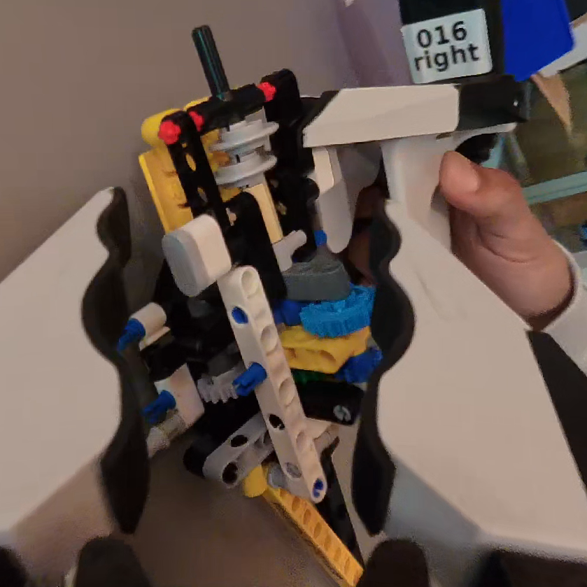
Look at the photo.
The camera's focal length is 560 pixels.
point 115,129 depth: 17.2cm
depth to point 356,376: 15.6cm
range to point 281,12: 27.5cm
